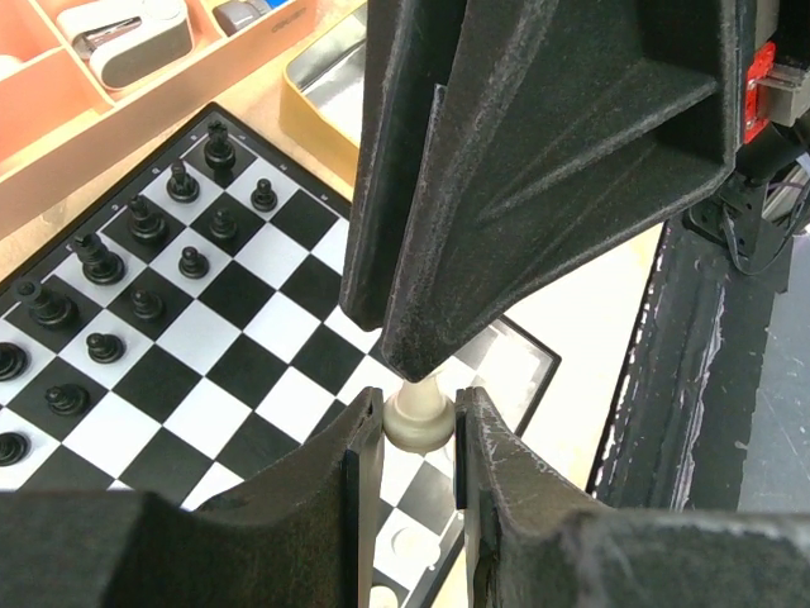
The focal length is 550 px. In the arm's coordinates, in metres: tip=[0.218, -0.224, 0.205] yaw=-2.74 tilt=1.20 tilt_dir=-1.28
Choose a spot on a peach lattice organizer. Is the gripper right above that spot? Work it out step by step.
Peach lattice organizer: at (12, 146)
Where the gripper would land: (428, 401)
Error right in the image ≈ -0.197 m
Error up in the image ≈ 0.155 m
Image right, in the arm's axes = (cos(yaw), sin(yaw)) = (cos(-2.74), sin(-2.74)) = (-0.920, -0.391)
Image up, in the arm's axes = (-sin(yaw), cos(yaw)) = (0.391, -0.920)
Move = error right × image right + error up × image up = -0.197 × (-0.920, -0.391) + 0.155 × (0.391, -0.920) = (0.242, -0.066) m
Goal = tip + move = (0.218, -0.224) + (0.242, -0.066) = (0.460, -0.290) m
Length of the move = √(0.242² + (-0.066)²) = 0.251 m
Lined up (within 0.02 m)? 0.251 ≥ 0.02, so no
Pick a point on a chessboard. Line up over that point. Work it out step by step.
Chessboard: at (156, 360)
Where the gripper would land: (428, 401)
Error right in the image ≈ -0.108 m
Error up in the image ≈ 0.046 m
Image right, in the arm's axes = (cos(yaw), sin(yaw)) = (cos(-2.74), sin(-2.74)) = (-0.920, -0.391)
Image up, in the arm's axes = (-sin(yaw), cos(yaw)) = (0.391, -0.920)
Move = error right × image right + error up × image up = -0.108 × (-0.920, -0.391) + 0.046 × (0.391, -0.920) = (0.117, 0.000) m
Goal = tip + move = (0.218, -0.224) + (0.117, 0.000) = (0.335, -0.224) m
Length of the move = √(0.117² + 0.000²) = 0.117 m
Lined up before the move (within 0.02 m)? 0.117 ≥ 0.02, so no
